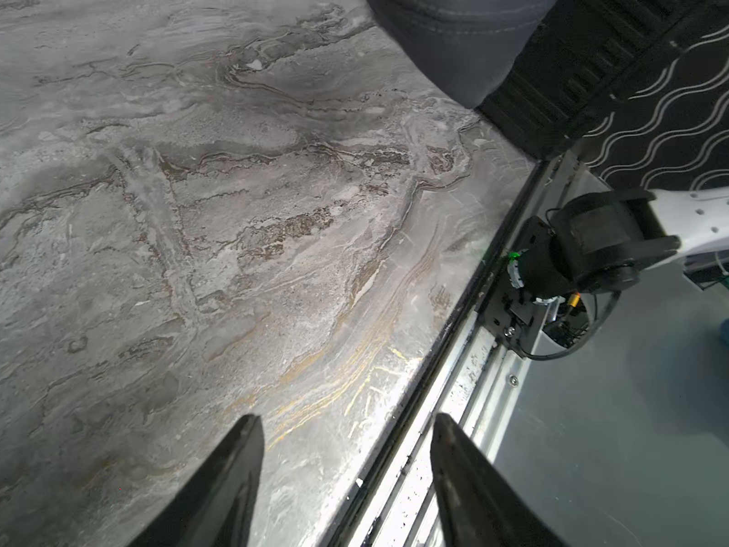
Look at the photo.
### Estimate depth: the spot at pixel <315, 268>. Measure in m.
0.331

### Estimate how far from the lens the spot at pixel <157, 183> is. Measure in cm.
30.3

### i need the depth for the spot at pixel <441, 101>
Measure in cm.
50.3

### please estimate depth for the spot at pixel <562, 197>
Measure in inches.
20.3

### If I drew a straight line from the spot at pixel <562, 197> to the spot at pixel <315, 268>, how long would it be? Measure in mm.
436

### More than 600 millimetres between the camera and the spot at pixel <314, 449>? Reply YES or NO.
NO

